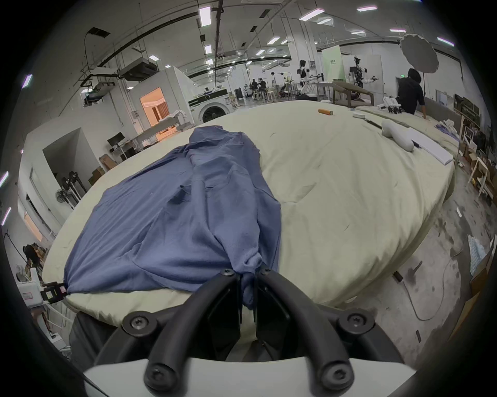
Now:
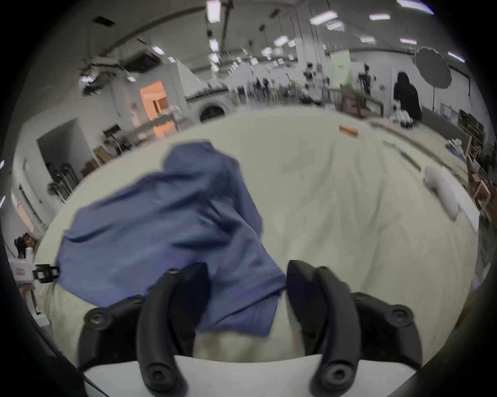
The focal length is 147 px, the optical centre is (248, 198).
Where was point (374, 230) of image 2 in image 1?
[326, 148]
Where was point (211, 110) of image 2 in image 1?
[212, 112]
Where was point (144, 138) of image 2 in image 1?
[148, 144]
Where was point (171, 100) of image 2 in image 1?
[171, 106]
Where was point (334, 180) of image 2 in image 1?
[304, 134]
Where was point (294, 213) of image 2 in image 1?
[277, 147]
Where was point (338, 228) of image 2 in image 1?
[302, 149]
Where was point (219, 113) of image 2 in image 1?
[221, 114]
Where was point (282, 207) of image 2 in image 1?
[270, 146]
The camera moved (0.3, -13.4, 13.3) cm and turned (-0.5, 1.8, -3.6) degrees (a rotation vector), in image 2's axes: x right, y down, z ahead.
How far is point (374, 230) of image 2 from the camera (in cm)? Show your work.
In image 1: (326, 148)
Lens distortion: too large to triangulate
Depth ≈ 13.5 cm
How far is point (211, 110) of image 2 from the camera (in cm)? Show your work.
In image 1: (212, 112)
Lens distortion: too large to triangulate
Depth ≈ 173.8 cm
